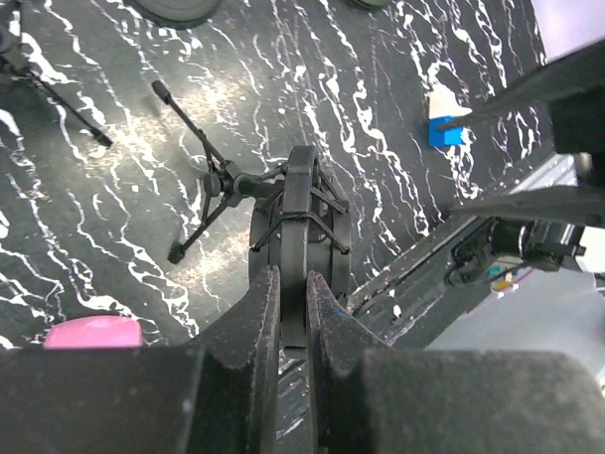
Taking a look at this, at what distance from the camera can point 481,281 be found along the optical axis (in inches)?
25.15

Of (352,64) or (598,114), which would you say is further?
(352,64)

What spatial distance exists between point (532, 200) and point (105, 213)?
37.1cm

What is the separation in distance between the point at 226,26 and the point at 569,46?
593 millimetres

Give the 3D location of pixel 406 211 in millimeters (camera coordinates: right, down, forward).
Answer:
(151, -23, 565)

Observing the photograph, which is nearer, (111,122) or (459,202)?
(111,122)

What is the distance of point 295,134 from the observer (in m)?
0.48

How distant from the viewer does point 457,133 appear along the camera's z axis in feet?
1.81

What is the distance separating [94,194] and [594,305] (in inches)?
37.31

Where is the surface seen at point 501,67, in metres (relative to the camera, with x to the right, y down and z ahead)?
(0.322, -0.259, 0.630)

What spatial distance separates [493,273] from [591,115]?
0.47 m

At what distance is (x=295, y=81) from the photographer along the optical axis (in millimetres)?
471

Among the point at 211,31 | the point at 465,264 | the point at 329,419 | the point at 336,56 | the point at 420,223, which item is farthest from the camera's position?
the point at 465,264

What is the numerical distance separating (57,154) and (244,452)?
1.277 feet

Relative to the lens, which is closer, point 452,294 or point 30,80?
point 30,80

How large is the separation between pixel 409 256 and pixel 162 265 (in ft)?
1.14

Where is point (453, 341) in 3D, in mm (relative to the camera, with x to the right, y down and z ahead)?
(246, 186, 631)

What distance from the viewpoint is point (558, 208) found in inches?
8.77

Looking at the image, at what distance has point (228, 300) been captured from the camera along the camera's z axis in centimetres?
45.5

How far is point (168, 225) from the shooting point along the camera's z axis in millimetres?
418

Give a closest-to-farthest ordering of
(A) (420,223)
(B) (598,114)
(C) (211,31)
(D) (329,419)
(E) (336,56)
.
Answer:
(D) (329,419) → (B) (598,114) → (C) (211,31) → (E) (336,56) → (A) (420,223)

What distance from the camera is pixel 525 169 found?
0.68 m

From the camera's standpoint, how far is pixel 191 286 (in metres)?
0.43
